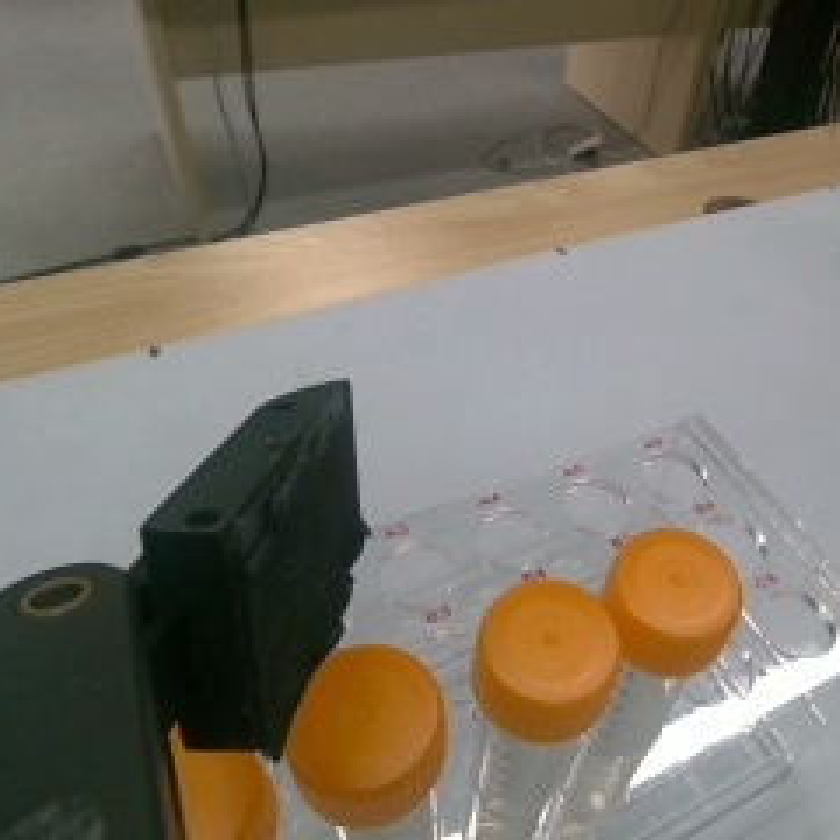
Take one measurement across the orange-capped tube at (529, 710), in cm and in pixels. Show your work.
True size ~ 1.7 cm
Edge pixels: (480, 709), (599, 712)
Size in the image = sqrt((599 - 480)**2 + (712 - 709)**2) = 119 px
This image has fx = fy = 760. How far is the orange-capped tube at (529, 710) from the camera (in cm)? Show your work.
Distance = focal length * true size / size in the image = 760 * 1.7 / 119 = 10.9 cm
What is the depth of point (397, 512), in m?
0.270
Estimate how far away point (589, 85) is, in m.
2.250
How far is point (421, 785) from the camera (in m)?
0.097
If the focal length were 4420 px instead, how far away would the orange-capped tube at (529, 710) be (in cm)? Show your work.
Distance = focal length * true size / size in the image = 4420 * 1.7 / 119 = 63.1 cm
